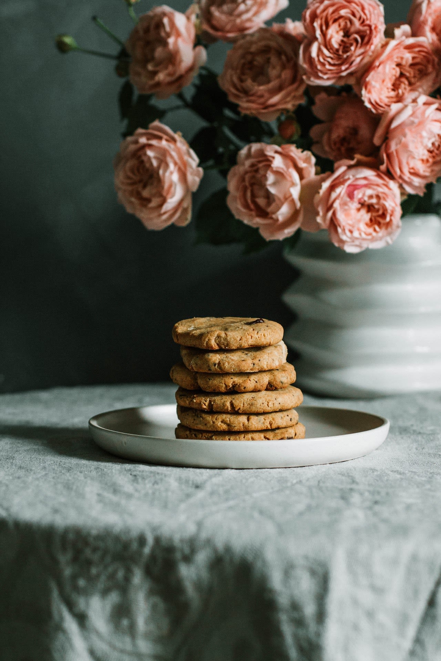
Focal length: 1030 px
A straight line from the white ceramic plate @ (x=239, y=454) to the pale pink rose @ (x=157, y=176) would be 27 centimeters long.
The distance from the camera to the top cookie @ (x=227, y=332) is 58 centimeters.
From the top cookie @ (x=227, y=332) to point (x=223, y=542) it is 15 centimeters.
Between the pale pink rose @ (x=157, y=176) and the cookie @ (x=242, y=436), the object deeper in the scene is the pale pink rose.
